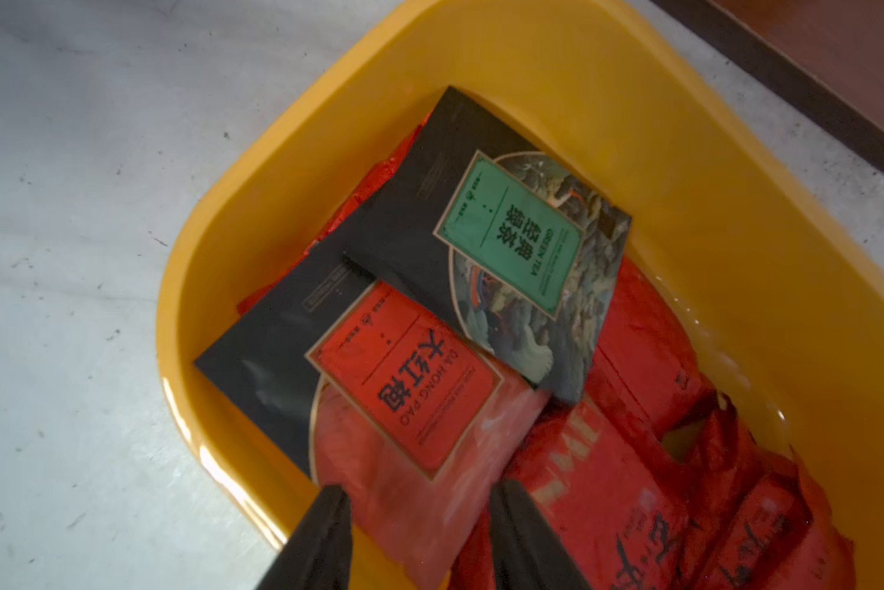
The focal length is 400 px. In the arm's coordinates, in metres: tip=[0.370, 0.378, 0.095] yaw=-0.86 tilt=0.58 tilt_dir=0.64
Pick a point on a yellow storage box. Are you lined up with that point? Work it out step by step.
Yellow storage box: at (845, 379)
Going straight down, the gripper lands at: (417, 475)
Gap right in the picture ≈ 0.149 m
Gap up in the picture ≈ 0.023 m
Picture right, in the arm's axes = (cos(yaw), sin(yaw)) = (cos(-0.86), sin(-0.86)) = (0.652, -0.758)
Picture up, in the arm's axes = (-sin(yaw), cos(yaw)) = (0.758, 0.652)
Move = gap right * picture right + gap up * picture up = 0.149 * (0.652, -0.758) + 0.023 * (0.758, 0.652) = (0.115, -0.098) m
New position = tip + move = (0.370, 0.378) + (0.115, -0.098) = (0.485, 0.280) m
Length of the move = sqrt(0.115^2 + (-0.098)^2) = 0.151 m
Lined up (within 0.02 m)? 0.151 >= 0.02, so no
